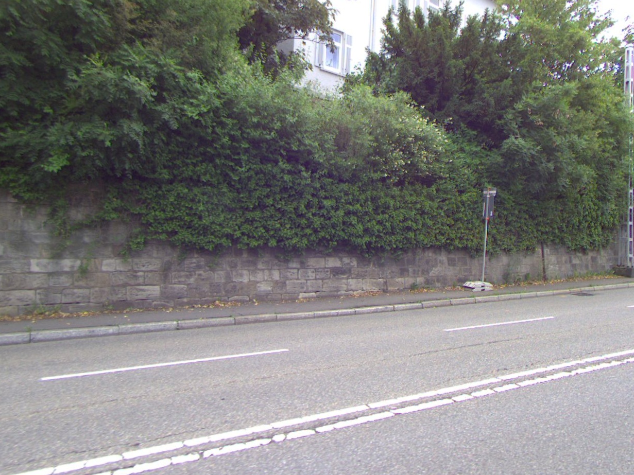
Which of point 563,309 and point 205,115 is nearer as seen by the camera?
point 205,115

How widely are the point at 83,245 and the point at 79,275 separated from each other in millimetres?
580

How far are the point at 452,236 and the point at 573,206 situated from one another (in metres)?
6.45

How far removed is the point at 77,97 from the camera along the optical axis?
29.8 feet

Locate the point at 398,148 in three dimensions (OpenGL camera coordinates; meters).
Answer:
(2.30, 2.43, -14.33)

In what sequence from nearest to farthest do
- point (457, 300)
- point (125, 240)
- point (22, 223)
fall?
point (22, 223) → point (125, 240) → point (457, 300)

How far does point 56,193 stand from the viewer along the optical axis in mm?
9627

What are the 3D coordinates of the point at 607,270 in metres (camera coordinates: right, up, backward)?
(11.68, -1.29, -20.41)

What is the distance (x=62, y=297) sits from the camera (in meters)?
9.72

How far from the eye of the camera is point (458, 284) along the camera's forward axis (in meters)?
15.3

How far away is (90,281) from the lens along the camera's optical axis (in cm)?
998

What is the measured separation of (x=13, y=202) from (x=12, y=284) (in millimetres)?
1461

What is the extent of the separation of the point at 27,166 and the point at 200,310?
13.4 feet

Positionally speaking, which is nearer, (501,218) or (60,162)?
(60,162)

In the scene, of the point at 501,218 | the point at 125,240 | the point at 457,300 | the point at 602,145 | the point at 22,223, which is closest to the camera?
the point at 22,223

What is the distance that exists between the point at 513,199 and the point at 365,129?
7.40 meters

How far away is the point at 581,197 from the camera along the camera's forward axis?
61.3 feet

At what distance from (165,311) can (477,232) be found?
32.6ft

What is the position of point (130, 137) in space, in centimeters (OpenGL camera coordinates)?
(-341, 175, -920)

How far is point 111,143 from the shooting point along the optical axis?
30.7 ft

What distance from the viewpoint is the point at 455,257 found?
15.6 metres

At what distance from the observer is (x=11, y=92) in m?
8.67

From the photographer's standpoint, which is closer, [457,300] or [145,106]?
[145,106]
